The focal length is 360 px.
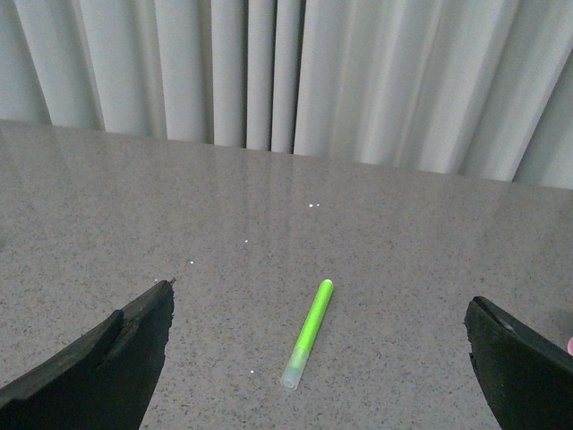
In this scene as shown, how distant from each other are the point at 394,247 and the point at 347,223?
0.253ft

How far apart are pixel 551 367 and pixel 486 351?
0.019 m

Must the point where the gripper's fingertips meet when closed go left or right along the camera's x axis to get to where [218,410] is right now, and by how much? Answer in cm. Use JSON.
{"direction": "left", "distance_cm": 6.3}

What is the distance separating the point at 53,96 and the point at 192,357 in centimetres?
70.6

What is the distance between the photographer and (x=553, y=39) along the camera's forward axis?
564 mm

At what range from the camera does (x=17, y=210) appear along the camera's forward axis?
50.7cm

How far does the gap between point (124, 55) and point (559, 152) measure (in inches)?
33.49

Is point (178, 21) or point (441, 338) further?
point (178, 21)

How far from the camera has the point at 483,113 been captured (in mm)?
670

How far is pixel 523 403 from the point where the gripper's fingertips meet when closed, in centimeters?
5.3

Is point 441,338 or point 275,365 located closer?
point 275,365

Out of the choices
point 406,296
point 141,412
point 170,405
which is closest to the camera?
point 141,412

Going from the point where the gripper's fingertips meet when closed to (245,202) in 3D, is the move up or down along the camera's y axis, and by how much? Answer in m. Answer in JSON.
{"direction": "up", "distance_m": 0.050}

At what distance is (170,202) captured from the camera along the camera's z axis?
54.8cm

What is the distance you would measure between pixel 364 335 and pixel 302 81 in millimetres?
478

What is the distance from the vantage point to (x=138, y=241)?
1.515ft

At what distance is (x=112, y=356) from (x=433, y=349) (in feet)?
1.100

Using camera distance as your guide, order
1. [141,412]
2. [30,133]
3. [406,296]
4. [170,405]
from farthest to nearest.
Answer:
[30,133], [406,296], [170,405], [141,412]

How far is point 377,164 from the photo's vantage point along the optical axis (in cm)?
70.4

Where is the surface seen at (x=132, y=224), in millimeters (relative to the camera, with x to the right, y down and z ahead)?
(-213, 6, 492)

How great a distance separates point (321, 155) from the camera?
29.19 inches

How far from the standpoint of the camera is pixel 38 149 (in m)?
0.693

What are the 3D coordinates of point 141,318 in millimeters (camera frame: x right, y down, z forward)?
(-34, 23, 84)

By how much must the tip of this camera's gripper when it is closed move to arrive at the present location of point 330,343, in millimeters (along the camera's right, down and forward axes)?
(34, 97, 241)

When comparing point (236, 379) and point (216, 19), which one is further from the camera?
point (216, 19)

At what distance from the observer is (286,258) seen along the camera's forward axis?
17.65 inches

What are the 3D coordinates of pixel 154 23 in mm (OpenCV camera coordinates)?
(-243, -361, 652)
